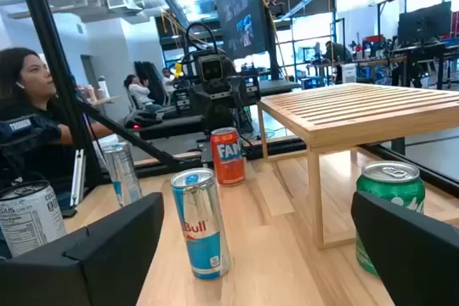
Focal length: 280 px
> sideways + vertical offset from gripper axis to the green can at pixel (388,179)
Right by 142 mm, down by 63 mm.
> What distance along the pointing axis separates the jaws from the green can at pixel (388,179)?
About 149 mm.
